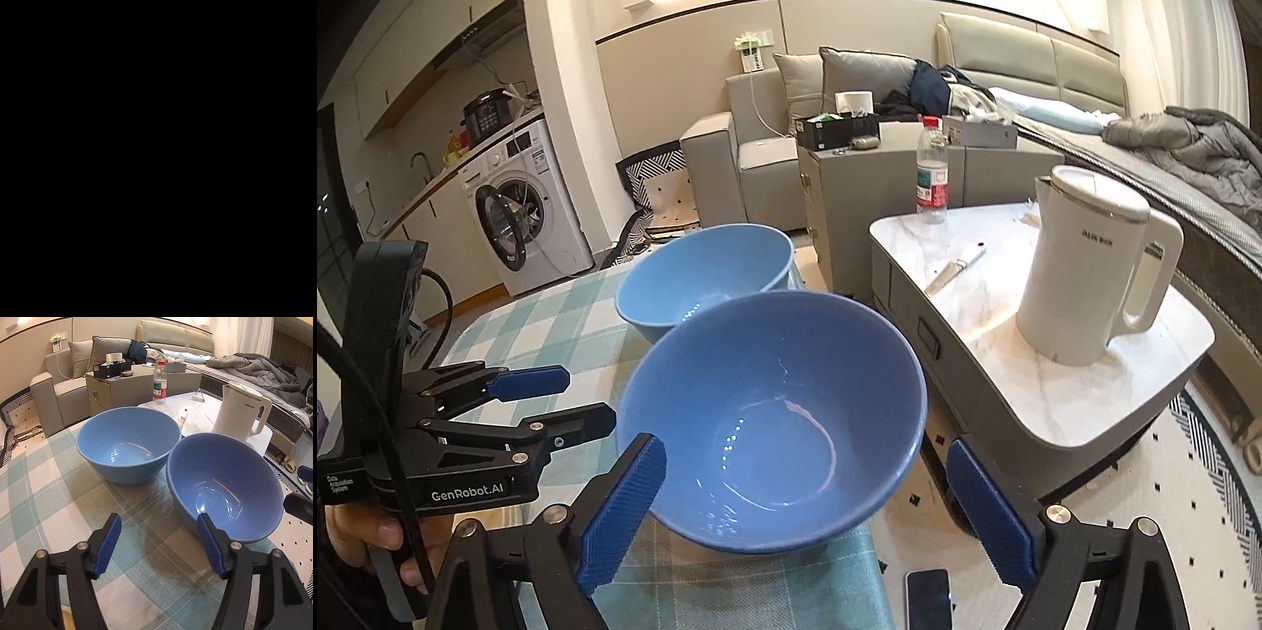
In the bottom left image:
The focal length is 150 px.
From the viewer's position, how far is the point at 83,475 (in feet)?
0.882

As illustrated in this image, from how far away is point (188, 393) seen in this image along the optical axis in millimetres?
892

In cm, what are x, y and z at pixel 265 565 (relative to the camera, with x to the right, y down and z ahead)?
(5.9, 5.0, 5.5)

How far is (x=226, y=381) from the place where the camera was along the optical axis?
43.78 inches

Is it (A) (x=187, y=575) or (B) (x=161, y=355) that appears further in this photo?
(B) (x=161, y=355)

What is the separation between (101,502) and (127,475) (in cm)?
7.8

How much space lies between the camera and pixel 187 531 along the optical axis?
0.212 m

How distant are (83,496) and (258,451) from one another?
633 mm

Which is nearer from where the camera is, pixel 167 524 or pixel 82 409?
pixel 167 524

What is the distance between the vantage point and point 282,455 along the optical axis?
103.0 centimetres

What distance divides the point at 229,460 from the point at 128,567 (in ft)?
0.728

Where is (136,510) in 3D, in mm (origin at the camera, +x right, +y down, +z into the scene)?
(-32, 58, 231)

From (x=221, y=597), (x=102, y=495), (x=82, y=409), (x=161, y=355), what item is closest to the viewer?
(x=221, y=597)

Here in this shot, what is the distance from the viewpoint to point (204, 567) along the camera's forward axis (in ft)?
0.574

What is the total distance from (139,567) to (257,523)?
0.169 meters

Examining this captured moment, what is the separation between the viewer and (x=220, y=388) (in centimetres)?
119.1

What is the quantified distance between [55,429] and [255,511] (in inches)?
55.26

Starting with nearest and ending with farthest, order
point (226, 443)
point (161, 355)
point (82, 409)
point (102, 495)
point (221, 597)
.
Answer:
point (221, 597), point (226, 443), point (102, 495), point (82, 409), point (161, 355)

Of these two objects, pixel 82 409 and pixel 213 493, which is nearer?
pixel 213 493

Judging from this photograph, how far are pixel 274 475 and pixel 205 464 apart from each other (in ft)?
0.370

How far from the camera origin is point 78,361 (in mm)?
1083

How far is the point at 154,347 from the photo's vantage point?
62.22 inches

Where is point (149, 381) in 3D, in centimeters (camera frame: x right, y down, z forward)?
(-4.1, -48.9, 70.1)
